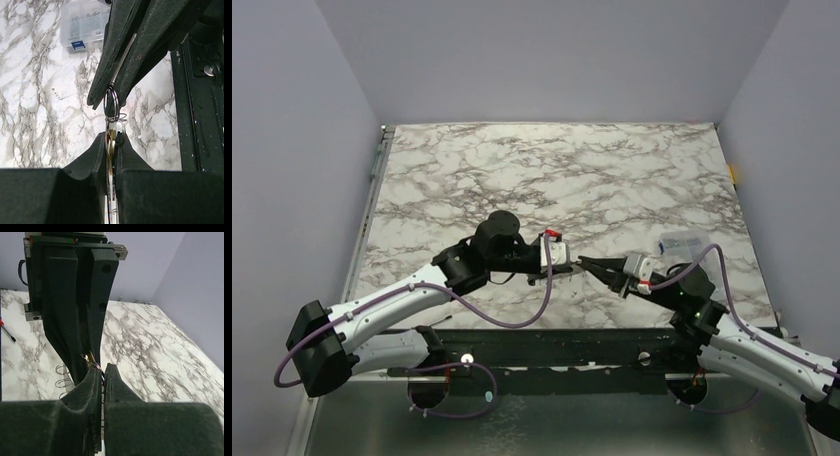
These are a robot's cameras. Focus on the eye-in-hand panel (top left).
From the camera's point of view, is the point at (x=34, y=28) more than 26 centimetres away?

yes

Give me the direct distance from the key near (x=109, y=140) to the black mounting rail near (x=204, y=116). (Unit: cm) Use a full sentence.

The Euclidean distance from the key near (x=109, y=140) to the black mounting rail near (x=204, y=116) measures 28.4 centimetres.

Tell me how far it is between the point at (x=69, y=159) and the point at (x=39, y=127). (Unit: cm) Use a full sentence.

distance from the point at (x=69, y=159) to the point at (x=39, y=127) is roughly 10.5 centimetres

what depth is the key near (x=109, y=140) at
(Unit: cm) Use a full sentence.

The image puts the key near (x=109, y=140) at a depth of 11.8 centimetres.

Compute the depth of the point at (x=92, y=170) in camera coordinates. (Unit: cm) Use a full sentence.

The point at (x=92, y=170) is at a depth of 7.4 centimetres.

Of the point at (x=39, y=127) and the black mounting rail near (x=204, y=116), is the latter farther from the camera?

no

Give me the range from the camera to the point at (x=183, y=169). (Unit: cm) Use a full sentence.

From where the picture was taken, the point at (x=183, y=169) is about 31.4 centimetres away.

